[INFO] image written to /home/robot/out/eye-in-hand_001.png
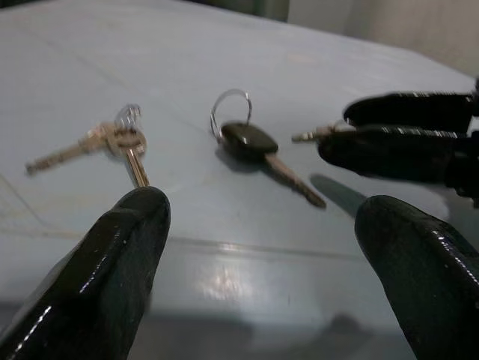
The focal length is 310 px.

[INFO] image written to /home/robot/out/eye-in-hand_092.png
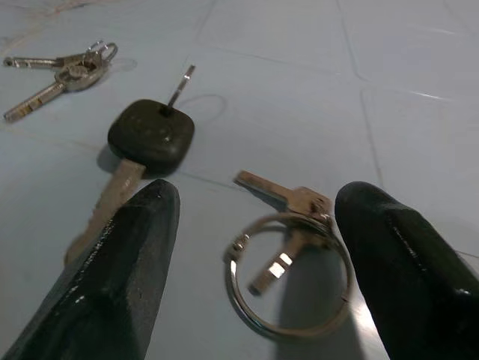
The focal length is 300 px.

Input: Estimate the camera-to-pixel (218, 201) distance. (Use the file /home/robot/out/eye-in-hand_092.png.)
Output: 11.9 centimetres.
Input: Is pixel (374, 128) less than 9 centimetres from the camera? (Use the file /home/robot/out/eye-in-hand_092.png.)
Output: No.
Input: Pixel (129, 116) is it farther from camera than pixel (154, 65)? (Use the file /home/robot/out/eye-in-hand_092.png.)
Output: No.
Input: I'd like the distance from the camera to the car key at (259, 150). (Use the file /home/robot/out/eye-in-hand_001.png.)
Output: 17.9 centimetres.
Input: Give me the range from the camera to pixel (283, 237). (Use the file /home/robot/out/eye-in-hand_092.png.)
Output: 11.2 centimetres.
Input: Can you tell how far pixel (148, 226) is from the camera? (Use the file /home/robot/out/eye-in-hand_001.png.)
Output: 7.9 centimetres.
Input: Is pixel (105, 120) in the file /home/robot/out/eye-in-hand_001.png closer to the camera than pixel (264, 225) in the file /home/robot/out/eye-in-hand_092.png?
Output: No.
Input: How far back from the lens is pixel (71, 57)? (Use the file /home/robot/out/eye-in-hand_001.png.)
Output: 27.7 centimetres.
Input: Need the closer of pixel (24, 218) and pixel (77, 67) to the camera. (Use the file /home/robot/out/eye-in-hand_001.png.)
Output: Pixel (24, 218).
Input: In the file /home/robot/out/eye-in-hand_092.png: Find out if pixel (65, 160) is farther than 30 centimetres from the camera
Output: No.
